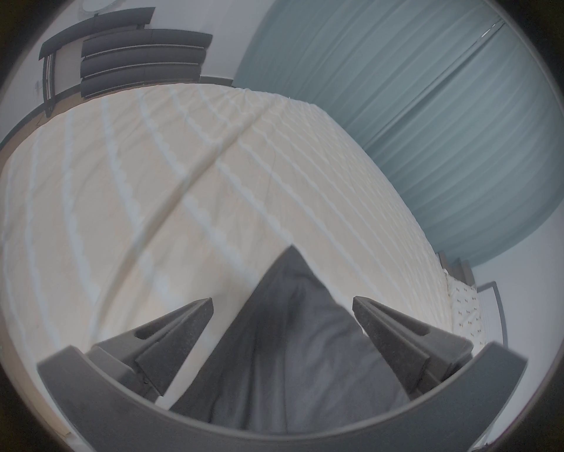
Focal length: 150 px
How far away from the viewer does the spot at pixel [373, 120] sit? Reply in plain English.
From the viewpoint of this photo, the spot at pixel [373, 120] is 93.3 cm away.
Taking depth into account, what's the distance between the spot at pixel [373, 120] and the spot at pixel [408, 231]? Reply in plain English.
Straight-line distance, the spot at pixel [373, 120] to the spot at pixel [408, 231]: 92.7 cm.
When you look at this photo, can you tell me which of the two, the spot at pixel [208, 199] or the spot at pixel [326, 270], is positioned farther away from the camera that took it? Reply in plain English.
Between the spot at pixel [326, 270] and the spot at pixel [208, 199], the one that lies farther from the camera is the spot at pixel [326, 270].
